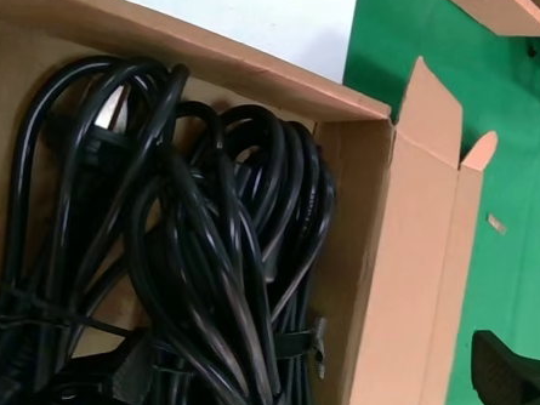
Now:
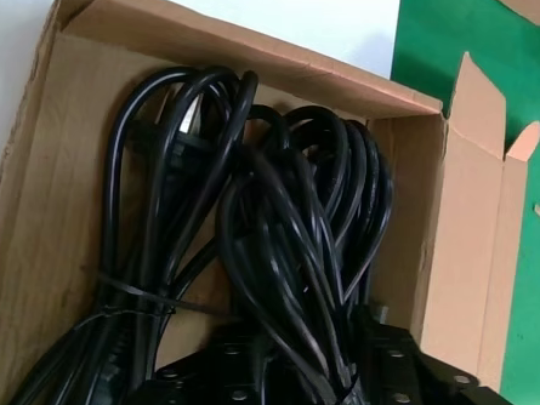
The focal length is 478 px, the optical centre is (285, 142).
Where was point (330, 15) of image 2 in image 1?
[280, 11]
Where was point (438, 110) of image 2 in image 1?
[386, 116]
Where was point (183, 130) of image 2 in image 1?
[102, 125]
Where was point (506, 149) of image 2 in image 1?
[461, 158]
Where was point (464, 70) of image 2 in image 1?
[416, 76]
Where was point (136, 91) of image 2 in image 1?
[53, 81]
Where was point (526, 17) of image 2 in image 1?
[485, 25]
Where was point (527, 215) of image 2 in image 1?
[480, 225]
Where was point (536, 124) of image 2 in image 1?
[493, 134]
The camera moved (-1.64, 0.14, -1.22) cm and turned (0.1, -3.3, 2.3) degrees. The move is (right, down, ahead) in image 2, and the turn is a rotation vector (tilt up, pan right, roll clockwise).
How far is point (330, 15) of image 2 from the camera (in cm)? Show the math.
In image 1: (280, 11)
Lens distortion: small
Corrected for the turn = (280, 11) rotated by (-0.1, 3.3, -2.3) degrees = (302, 12)
Shift in x = 302 - 330 = -28 px
Pixels from centre = 302 - 285 = 17 px
Depth = (focal length × move right - pixels from centre × move ahead) / shift = (478 × (-1.64) - 17 × (-1.22)) / (-28) = (-783.92 - (-20.74)) / (-28) = -763.18 / (-28) = 27.3 cm
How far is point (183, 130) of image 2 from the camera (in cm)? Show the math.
In image 1: (102, 125)
Lens distortion: small
Corrected for the turn = (102, 125) rotated by (-0.1, 3.3, -2.3) degrees = (132, 133)
Shift in x = 132 - 183 = -51 px
Pixels from centre = 132 - 285 = -153 px
Depth = (focal length × move right - pixels from centre × move ahead) / shift = (478 × (-1.64) - (-153) × (-1.22)) / (-51) = (-783.92 - 186.66) / (-51) = -970.58 / (-51) = 19.0 cm
